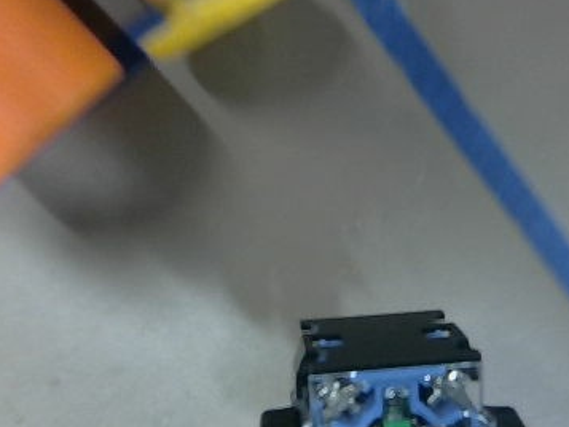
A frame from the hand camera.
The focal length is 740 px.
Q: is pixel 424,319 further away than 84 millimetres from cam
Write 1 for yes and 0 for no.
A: 1
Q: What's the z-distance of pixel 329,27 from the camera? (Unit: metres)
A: 0.191
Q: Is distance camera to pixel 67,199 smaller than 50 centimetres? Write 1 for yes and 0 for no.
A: 1
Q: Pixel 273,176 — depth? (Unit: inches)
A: 7.9
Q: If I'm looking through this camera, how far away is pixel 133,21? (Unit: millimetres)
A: 188
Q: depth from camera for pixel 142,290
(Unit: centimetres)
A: 20.5
